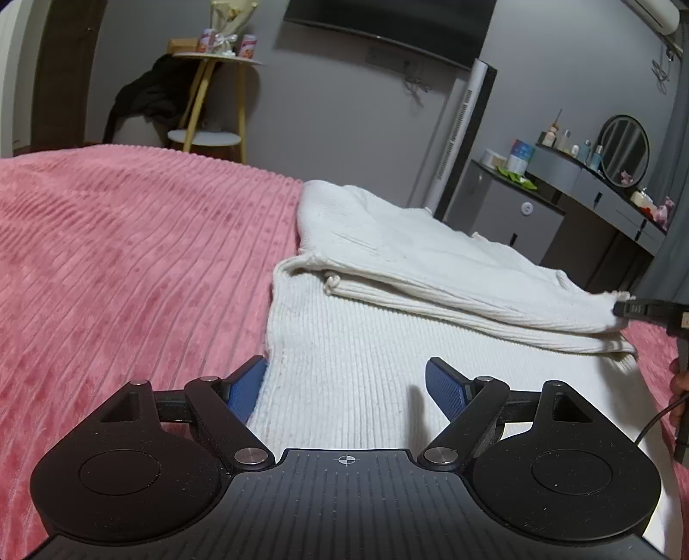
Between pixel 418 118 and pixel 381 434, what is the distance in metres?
1.716

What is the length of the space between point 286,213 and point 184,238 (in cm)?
11.9

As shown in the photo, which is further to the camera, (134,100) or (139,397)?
(134,100)

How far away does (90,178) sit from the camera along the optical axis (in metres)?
0.271

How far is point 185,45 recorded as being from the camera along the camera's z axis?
1023 mm

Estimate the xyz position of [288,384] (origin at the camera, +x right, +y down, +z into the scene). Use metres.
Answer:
(-0.029, 0.051, 0.158)

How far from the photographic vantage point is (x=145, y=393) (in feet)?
0.262

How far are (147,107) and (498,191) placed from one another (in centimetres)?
170.5

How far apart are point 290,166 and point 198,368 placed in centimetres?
174.8

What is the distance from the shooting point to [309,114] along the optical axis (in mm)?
1571

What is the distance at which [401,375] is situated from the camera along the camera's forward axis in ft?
0.606

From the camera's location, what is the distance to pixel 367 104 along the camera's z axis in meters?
1.516

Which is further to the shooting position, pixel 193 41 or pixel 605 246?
pixel 605 246

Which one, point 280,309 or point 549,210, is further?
point 549,210

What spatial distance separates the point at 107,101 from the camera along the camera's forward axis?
1508 mm

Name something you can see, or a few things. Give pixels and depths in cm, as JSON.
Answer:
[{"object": "small side table", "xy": [208, 138], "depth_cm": 141.0}, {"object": "white ribbed knit garment", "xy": [366, 345], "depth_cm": 19.9}, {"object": "pink bedspread", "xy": [129, 267], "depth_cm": 19.2}]

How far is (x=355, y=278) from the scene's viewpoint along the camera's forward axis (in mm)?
231

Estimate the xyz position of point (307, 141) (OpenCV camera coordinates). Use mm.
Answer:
(-207, -791, 1650)
